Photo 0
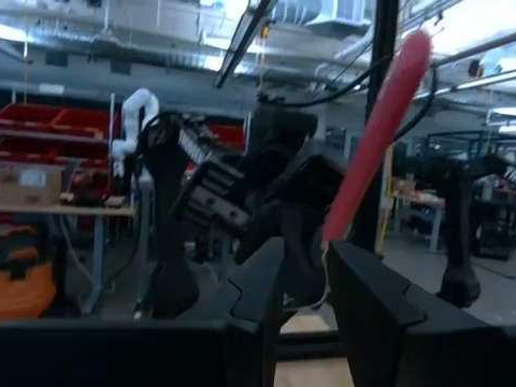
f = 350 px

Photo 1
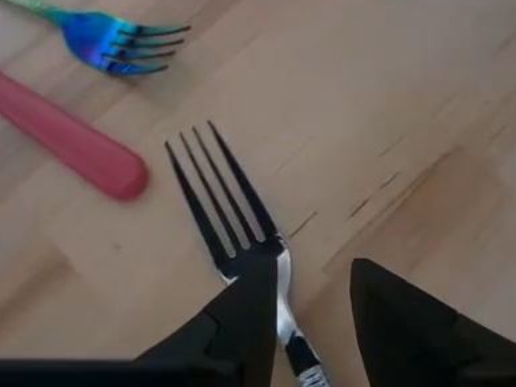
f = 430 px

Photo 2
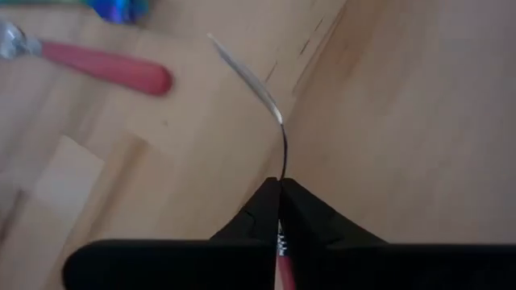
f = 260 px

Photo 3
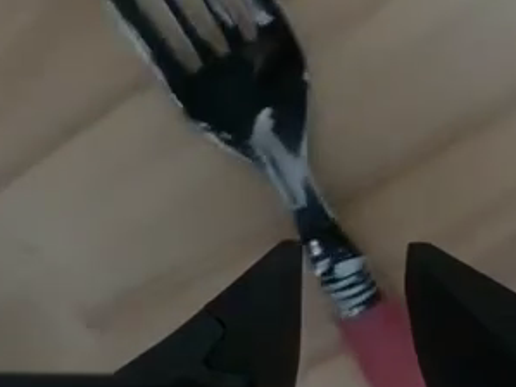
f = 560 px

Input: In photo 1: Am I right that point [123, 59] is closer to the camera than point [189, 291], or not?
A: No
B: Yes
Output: A
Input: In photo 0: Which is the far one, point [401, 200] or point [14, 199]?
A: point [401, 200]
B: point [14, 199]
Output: A
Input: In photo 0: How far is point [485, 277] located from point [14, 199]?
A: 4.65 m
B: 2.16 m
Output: A
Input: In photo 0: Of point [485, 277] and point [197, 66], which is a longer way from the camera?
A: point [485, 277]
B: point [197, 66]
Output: B
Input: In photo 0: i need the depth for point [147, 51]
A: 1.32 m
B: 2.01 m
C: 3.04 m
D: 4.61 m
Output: D
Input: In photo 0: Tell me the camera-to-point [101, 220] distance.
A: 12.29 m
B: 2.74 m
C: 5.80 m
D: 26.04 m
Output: B
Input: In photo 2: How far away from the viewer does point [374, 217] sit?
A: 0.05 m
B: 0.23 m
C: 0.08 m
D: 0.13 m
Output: D
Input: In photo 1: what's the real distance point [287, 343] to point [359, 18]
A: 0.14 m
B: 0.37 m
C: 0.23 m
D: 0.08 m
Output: A
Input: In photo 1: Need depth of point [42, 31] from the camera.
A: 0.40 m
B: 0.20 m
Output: B
